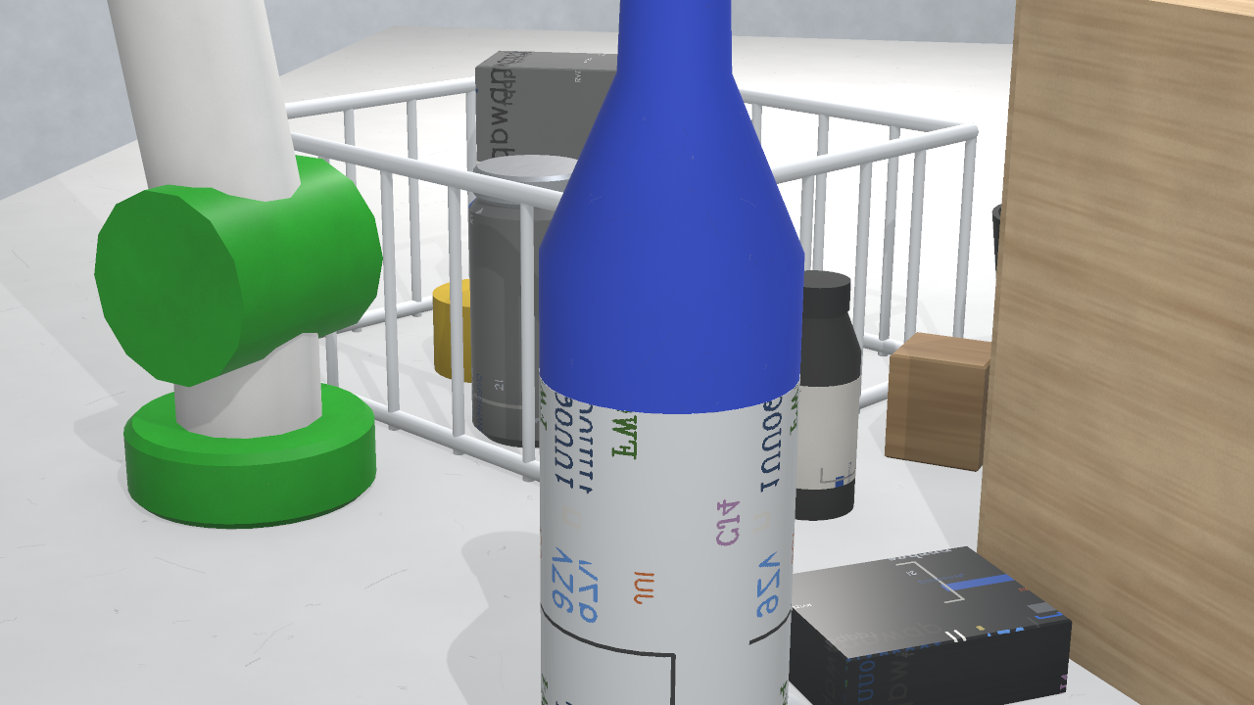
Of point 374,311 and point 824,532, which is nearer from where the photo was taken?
point 824,532

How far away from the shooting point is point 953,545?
78.8 cm

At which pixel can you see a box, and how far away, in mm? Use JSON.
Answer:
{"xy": [924, 634], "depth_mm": 639}

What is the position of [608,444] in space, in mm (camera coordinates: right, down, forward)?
(-5, 25, 502)

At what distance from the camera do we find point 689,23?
48.7 cm

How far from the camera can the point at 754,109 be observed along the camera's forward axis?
1.07 m

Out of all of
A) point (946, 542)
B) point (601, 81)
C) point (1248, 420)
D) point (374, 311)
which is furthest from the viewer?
point (374, 311)

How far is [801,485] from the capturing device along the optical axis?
2.652 ft

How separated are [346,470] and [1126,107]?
1.241 ft

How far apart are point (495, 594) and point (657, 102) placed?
0.993 ft

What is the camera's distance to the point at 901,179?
1.51 metres

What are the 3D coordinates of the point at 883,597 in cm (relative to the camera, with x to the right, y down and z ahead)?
(9.4, 9.0, 66.7)

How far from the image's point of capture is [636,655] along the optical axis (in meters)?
0.52

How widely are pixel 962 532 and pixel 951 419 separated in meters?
0.08

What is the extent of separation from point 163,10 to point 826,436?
0.34 meters

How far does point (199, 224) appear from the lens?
759 mm

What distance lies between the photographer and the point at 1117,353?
2.102 ft

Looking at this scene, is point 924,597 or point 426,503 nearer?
point 924,597
